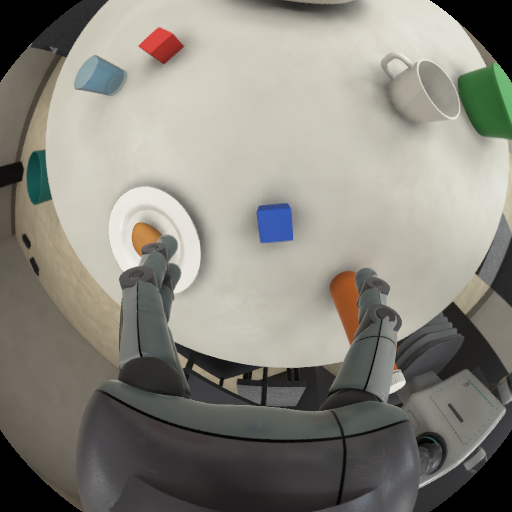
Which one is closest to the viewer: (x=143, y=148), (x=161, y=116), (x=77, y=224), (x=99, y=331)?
(x=161, y=116)

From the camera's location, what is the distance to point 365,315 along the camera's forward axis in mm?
76

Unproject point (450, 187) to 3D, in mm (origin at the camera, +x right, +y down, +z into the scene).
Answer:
(404, -142, 215)

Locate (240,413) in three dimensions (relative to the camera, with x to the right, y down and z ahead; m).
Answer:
(-0.003, 0.032, 0.028)

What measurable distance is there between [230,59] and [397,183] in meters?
0.345

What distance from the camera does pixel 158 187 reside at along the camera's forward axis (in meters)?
0.276

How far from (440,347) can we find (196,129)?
799 millimetres

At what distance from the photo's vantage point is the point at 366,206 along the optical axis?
0.263m

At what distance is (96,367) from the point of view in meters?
1.972

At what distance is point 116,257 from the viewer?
1.066 ft

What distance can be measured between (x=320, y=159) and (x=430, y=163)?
0.769 feet

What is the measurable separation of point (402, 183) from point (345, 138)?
0.426 ft

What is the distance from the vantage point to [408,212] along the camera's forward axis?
255 mm

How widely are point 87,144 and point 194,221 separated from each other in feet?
1.086

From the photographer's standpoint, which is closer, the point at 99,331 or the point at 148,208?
the point at 148,208

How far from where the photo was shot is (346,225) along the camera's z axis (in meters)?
0.280

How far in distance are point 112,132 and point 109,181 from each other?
10.2 cm

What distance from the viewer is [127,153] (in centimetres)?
24.9

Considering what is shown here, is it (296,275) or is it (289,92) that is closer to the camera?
(289,92)

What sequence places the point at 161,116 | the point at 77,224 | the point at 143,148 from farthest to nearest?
the point at 77,224
the point at 143,148
the point at 161,116

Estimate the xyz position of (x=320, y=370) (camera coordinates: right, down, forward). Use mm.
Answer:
(633, 1123, 1517)

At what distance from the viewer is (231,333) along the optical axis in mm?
405

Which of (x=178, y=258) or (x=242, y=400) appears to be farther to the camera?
(x=242, y=400)
